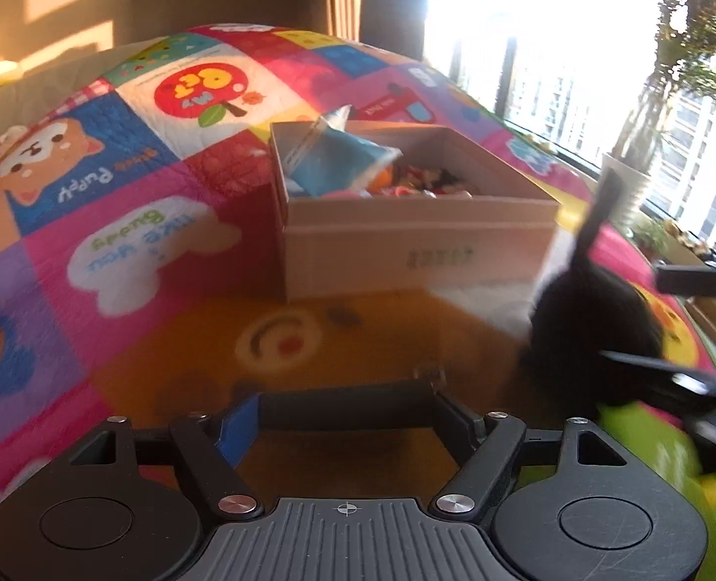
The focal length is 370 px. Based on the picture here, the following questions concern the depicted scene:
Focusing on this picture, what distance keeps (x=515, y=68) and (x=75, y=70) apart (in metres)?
2.79

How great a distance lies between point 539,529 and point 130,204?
37.8cm

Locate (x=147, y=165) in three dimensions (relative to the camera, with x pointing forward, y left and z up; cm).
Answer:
(33.5, 22.4, 13.7)

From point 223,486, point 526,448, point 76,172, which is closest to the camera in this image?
point 223,486

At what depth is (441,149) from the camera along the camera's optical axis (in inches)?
14.83

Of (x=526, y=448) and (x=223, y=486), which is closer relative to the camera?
(x=223, y=486)

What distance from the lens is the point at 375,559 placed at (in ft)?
0.15

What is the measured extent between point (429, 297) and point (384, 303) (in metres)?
0.03

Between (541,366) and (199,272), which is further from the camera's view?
(199,272)

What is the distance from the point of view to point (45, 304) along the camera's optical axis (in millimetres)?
202

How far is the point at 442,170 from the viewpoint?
13.95 inches

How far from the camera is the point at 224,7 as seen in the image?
3.128 feet

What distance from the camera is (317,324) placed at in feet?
0.70

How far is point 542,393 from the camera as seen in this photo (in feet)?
0.61

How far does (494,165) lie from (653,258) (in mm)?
1742

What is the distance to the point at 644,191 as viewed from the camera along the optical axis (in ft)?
4.47

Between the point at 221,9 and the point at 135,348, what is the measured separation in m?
1.33

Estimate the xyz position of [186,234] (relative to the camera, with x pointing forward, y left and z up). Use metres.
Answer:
(0.285, 0.143, 0.048)

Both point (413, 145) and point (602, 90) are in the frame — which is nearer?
point (413, 145)

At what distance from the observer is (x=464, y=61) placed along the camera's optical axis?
2.73 metres

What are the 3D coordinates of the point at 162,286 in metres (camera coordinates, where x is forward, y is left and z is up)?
(0.230, 0.134, 0.004)

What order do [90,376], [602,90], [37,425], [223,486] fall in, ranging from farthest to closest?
[602,90] > [90,376] > [37,425] > [223,486]

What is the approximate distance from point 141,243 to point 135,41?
122.3cm
